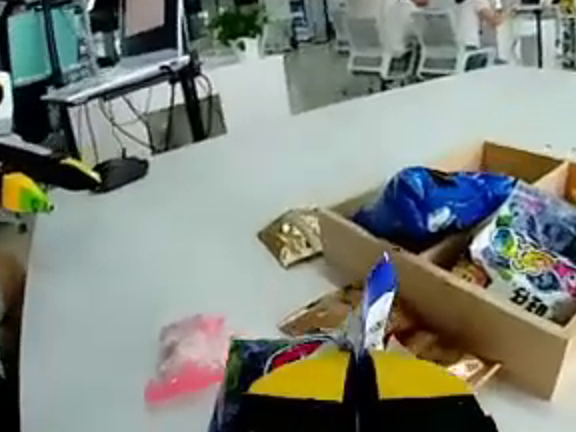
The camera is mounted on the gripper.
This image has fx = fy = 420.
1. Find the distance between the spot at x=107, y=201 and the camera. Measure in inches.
About 21.0in
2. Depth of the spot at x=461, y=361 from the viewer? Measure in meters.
About 0.198m
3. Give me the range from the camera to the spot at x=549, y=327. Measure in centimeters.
About 16.0cm
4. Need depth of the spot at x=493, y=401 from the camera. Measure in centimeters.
About 18.1cm
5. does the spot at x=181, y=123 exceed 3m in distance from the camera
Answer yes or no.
No
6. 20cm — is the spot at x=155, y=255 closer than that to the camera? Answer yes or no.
No
